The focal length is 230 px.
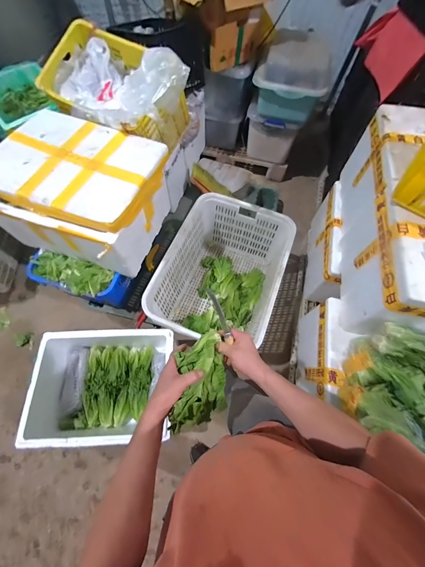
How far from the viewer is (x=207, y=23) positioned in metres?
1.151

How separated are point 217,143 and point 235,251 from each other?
3.006 ft

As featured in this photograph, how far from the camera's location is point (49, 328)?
1.378 meters

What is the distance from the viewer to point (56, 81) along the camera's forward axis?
1063 mm

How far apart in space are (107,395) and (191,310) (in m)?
0.579

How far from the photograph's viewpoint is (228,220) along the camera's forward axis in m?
1.285

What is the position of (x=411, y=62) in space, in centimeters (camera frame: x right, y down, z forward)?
(89.5, -99.5, 105.0)

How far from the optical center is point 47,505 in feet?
3.402

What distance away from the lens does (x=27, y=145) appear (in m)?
0.873

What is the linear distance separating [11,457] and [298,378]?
4.591 ft

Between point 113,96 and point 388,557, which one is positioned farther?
point 113,96

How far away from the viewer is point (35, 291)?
145.6 centimetres

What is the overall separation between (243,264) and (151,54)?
104.9 centimetres

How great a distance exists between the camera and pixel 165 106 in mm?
991

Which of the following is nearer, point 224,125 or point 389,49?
point 389,49

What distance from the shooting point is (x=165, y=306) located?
117.2cm

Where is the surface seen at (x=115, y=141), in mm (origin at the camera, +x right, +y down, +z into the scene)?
(-388, -572, 937)

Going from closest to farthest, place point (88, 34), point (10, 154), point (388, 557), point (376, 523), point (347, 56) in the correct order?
point (388, 557)
point (376, 523)
point (10, 154)
point (88, 34)
point (347, 56)

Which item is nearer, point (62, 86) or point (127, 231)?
point (127, 231)

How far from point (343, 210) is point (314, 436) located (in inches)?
40.96

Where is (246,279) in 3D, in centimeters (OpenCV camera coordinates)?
(20.2, -2.6, 137.0)

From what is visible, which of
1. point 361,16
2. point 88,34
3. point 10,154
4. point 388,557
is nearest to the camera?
point 388,557

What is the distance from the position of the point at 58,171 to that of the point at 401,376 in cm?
137.8
